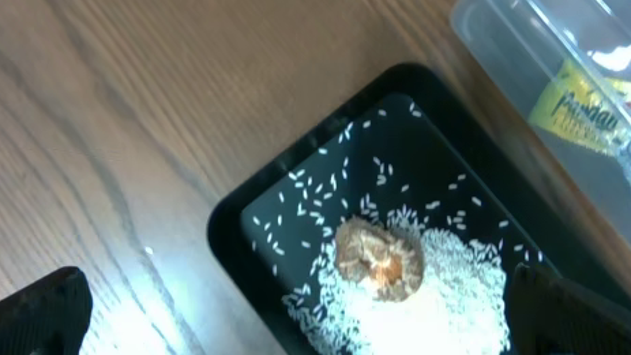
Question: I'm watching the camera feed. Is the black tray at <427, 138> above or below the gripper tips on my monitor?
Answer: above

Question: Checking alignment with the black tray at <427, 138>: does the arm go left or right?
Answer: right

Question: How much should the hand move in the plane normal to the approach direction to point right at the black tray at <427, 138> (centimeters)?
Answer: right 9.6, down 7.8

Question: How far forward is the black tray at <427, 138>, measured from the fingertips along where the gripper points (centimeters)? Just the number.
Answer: 22.3

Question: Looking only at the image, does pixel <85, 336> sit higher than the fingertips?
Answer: no

